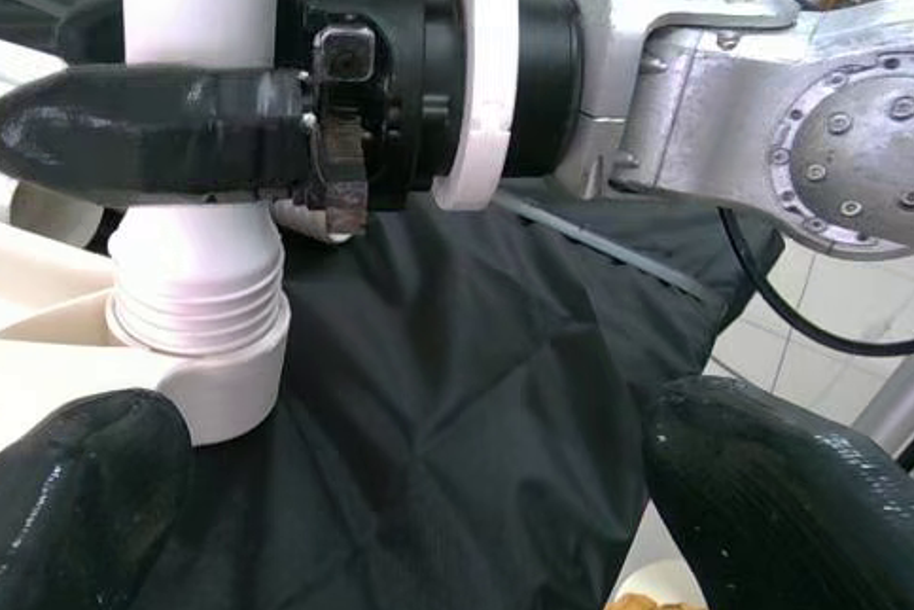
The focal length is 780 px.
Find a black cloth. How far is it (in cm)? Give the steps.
Pixel: (390, 563)
Edge pixels: (232, 444), (602, 600)
Size in pixels = √((602 - 232)² + (600 - 444)²) = 402 px
True size ≈ 14.1 cm
Distance = focal length · true size / size in pixels = 780 · 14.1 / 402 = 27.4 cm
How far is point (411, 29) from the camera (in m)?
0.171
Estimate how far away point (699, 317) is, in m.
0.385
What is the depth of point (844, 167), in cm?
18.0
